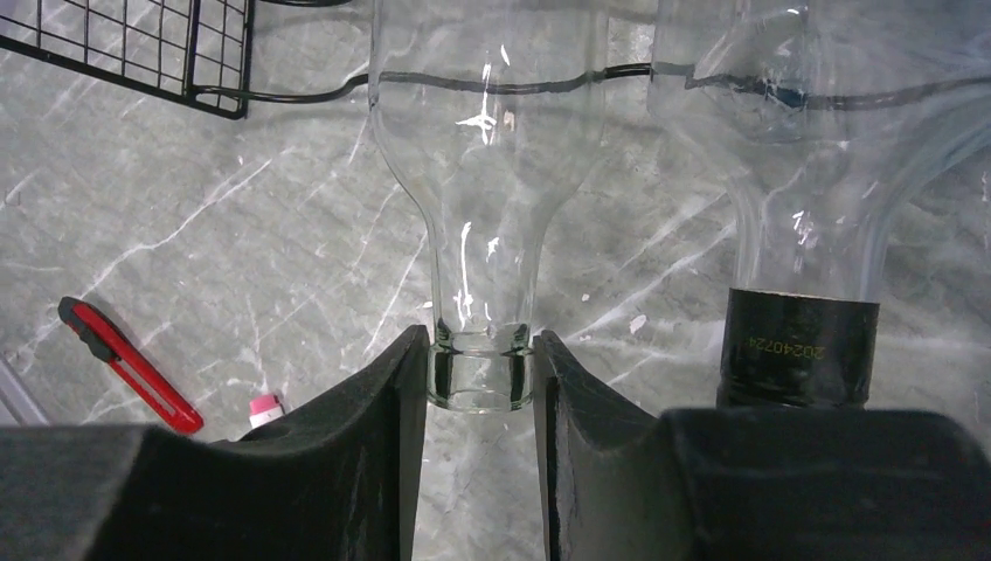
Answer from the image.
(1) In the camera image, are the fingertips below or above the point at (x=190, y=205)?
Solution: below
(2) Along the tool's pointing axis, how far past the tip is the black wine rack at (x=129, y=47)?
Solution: 17.0 cm
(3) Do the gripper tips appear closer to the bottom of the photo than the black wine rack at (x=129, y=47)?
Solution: yes
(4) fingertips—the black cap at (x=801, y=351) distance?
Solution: 8.1 cm
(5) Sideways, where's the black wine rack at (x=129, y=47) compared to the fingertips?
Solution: 18.5 cm left
